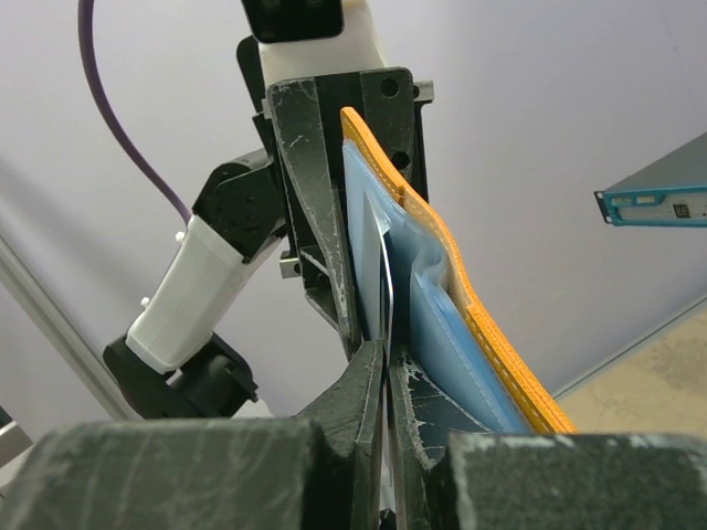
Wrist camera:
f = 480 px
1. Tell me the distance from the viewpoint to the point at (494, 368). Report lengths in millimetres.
That's 93 millimetres.
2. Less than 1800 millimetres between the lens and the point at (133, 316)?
Yes.
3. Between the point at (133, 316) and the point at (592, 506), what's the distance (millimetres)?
That's roughly 780 millimetres.
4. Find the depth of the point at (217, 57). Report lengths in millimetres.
679 millimetres from the camera.
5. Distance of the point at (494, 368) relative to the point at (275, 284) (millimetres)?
662 millimetres
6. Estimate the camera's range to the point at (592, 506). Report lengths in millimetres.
Approximately 28 millimetres.
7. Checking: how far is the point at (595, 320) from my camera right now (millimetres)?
809 millimetres from the camera.
